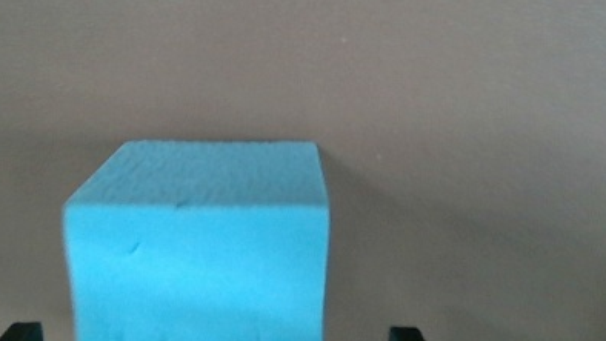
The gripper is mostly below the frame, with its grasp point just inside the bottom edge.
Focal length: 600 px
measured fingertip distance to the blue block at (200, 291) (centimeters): 4.0
